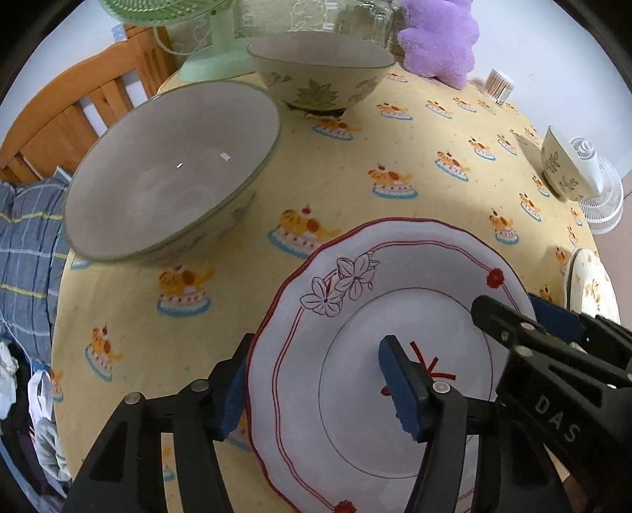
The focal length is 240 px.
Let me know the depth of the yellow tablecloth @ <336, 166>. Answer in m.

It's about 0.171 m away.

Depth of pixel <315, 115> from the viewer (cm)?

It's 19.0 cm away.

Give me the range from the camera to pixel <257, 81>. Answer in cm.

21.5 cm.

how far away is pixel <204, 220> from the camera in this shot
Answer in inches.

The camera is 2.8 in from pixel <204, 220>.

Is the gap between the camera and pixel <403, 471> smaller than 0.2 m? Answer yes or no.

yes

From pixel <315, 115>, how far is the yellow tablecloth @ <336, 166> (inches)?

It comes to 2.8 in.

